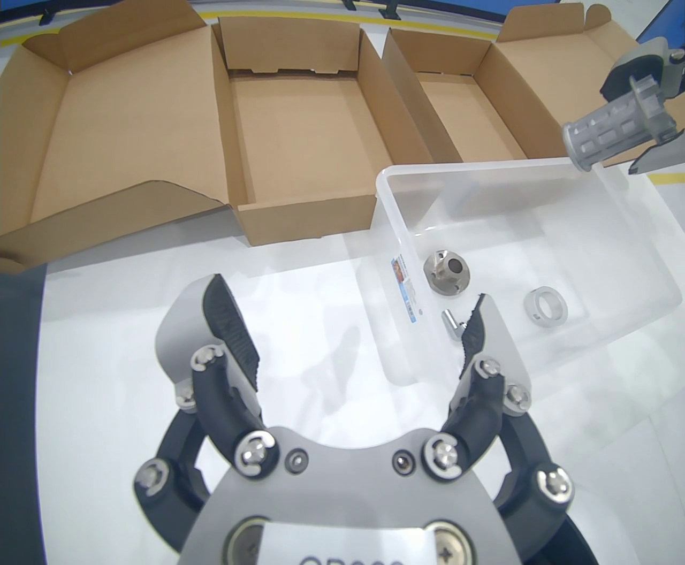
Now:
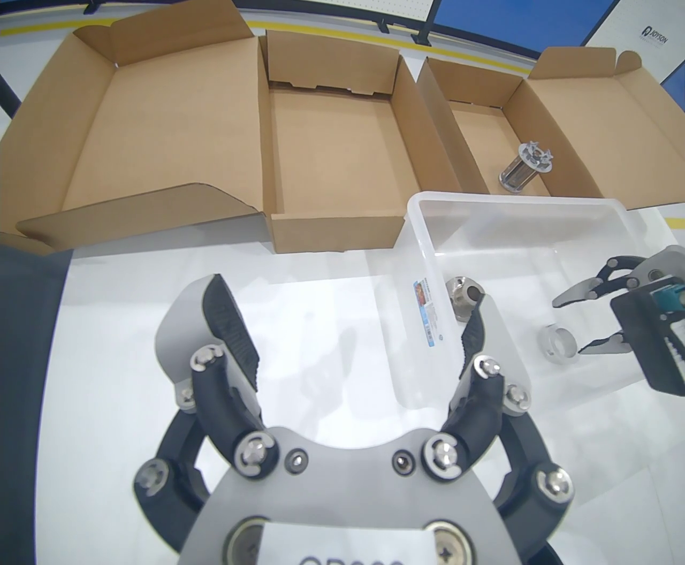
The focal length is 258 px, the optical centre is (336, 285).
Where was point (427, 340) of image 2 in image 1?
[409, 316]
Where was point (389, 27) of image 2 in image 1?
[356, 3]
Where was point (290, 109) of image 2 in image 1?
[252, 96]
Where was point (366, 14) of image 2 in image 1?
out of view
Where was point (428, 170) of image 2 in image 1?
[400, 145]
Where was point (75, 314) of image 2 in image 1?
[57, 329]
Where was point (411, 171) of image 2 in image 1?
[383, 147]
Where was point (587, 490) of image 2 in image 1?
[586, 448]
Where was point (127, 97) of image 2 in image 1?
[83, 103]
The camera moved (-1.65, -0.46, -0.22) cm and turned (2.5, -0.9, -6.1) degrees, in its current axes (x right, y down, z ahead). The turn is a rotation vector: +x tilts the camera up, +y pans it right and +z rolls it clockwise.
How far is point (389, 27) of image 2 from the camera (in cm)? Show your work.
Match in image 1: (356, 3)
Lens distortion: too large to triangulate
Depth ≈ 142.7 cm
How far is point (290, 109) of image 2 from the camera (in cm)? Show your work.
Match in image 1: (252, 96)
Lens distortion: small
Corrected for the turn = (252, 96) rotated by (-2.5, 0.9, 6.1) degrees = (278, 106)
Disparity in x = 278 − 290 = -12 px
Pixels from centre = 278 − 336 = -58 px
Depth = (focal length × move right − pixels from centre × move ahead) / disparity = (258 × (-1.65) − (-58) × (-0.22)) / (-12) = (-425.7 − 12.76) / (-12) = -438.46 / (-12) = 36.5 cm
